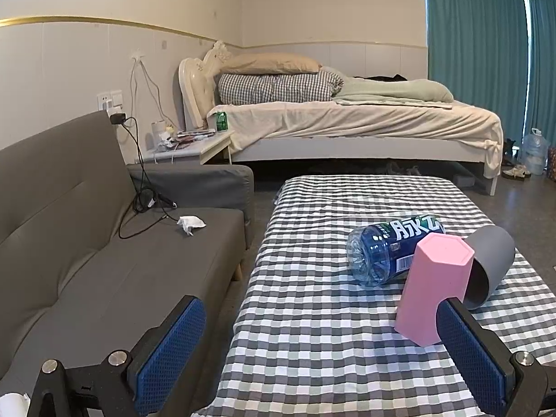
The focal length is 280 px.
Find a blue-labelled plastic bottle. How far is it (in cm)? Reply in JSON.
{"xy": [380, 251], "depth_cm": 28.9}
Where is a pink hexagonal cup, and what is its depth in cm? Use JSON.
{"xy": [440, 269], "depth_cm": 20.7}
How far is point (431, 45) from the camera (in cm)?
264.2
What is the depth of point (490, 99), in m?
2.876
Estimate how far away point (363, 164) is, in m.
2.032
